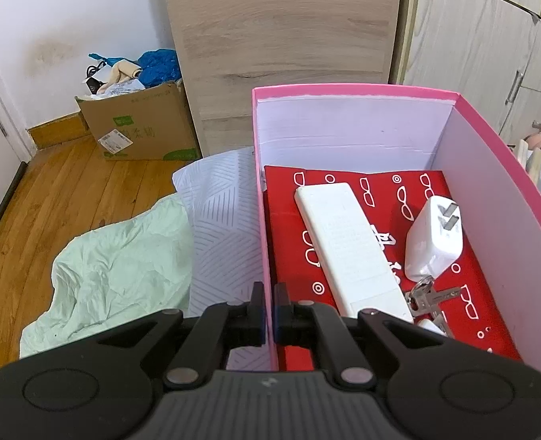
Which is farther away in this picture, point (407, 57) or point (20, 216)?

Point (20, 216)

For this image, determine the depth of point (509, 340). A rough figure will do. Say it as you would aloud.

Seven inches

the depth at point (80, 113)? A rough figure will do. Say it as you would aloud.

Thirty-seven inches

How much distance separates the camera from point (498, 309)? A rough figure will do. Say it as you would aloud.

Eight inches

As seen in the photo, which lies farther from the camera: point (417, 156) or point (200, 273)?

Point (417, 156)

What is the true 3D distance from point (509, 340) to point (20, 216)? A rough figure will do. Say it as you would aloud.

Fifty inches

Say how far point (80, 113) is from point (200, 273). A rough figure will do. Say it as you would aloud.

Forty-three inches

